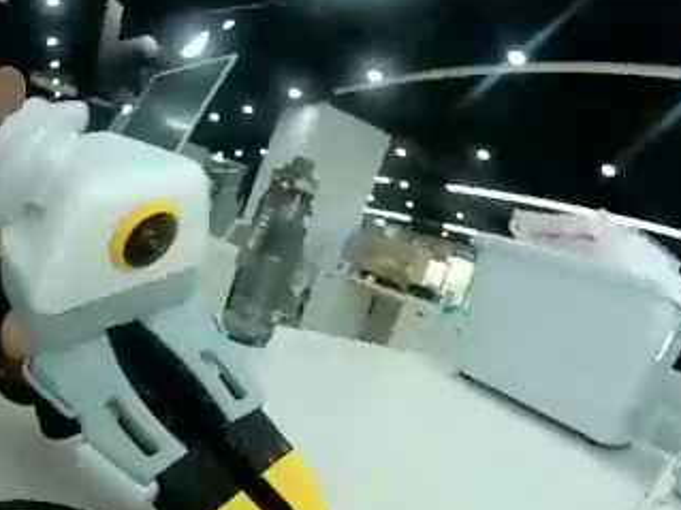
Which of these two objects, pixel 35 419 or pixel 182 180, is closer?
pixel 182 180

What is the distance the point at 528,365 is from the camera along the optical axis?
72.2 centimetres

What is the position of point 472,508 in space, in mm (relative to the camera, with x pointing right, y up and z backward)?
(100, -181, -281)

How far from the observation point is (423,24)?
335.9cm

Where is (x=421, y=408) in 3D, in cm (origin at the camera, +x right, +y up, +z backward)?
(10.0, -18.3, -51.7)

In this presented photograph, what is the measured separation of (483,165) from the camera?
17.605 ft

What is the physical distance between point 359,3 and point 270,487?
392.4cm

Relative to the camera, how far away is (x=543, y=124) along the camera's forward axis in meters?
4.087

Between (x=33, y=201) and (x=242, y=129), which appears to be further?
(x=242, y=129)

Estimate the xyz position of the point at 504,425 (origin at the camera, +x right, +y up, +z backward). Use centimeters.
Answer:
(23.0, -22.7, -56.0)

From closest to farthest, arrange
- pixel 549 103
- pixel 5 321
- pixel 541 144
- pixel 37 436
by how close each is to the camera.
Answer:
pixel 5 321 < pixel 37 436 < pixel 549 103 < pixel 541 144

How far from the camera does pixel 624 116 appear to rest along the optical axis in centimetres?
324.1

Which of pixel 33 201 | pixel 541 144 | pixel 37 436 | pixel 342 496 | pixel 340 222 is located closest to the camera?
pixel 33 201

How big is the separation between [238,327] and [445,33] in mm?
3558

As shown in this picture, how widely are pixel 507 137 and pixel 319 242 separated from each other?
245.8 cm

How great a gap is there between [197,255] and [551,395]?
683 mm

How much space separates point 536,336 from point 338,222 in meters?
4.671

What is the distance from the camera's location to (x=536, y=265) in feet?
2.424

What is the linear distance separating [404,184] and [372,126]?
2.772 ft

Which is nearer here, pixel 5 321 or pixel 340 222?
pixel 5 321

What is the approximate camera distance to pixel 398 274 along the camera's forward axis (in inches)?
177.38

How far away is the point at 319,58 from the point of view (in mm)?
4525

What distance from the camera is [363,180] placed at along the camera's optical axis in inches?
217.78
